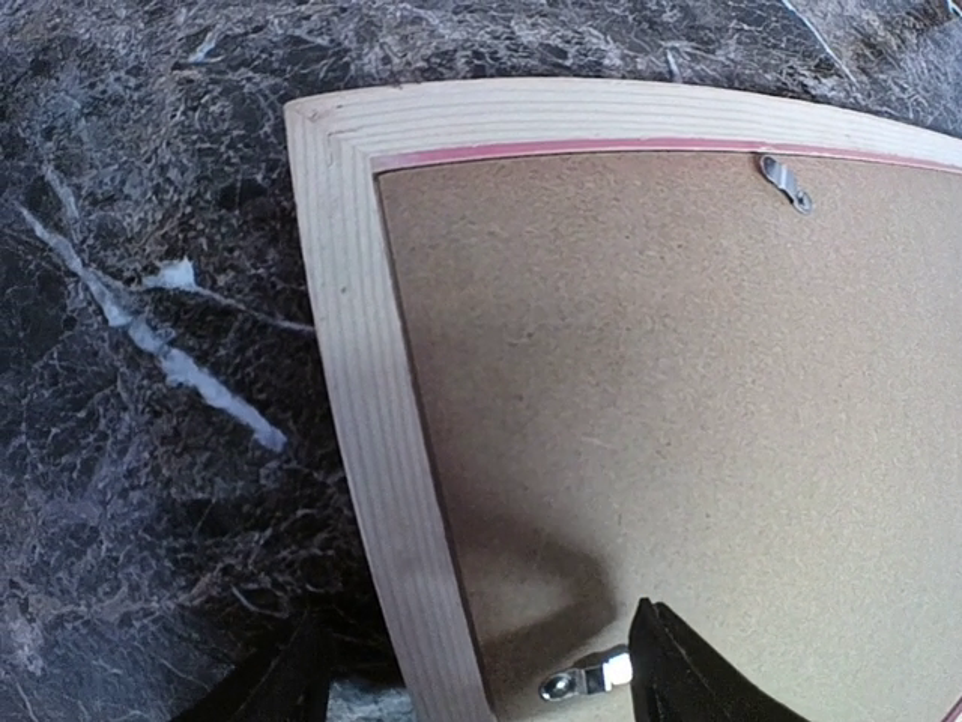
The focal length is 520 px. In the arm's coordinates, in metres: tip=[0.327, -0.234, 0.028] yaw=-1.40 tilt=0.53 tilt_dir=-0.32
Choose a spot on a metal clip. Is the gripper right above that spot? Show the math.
Metal clip: at (776, 172)
Spot straight below the gripper: (472, 623)
Error right in the picture ~ 0.087 m
Error up in the picture ~ 0.106 m
Picture right, in the arm's axes = (cos(yaw), sin(yaw)) = (cos(-1.40), sin(-1.40)) = (0.170, -0.985)
Picture up, in the arm's axes = (-sin(yaw), cos(yaw)) = (0.985, 0.170)
Move = error right * picture right + error up * picture up = 0.087 * (0.170, -0.985) + 0.106 * (0.985, 0.170) = (0.119, -0.068) m
Goal = tip + move = (0.327, -0.234) + (0.119, -0.068) = (0.446, -0.302) m
Length of the move = sqrt(0.119**2 + (-0.068)**2) = 0.137 m
Lined up (within 0.02 m)? 0.137 >= 0.02, so no
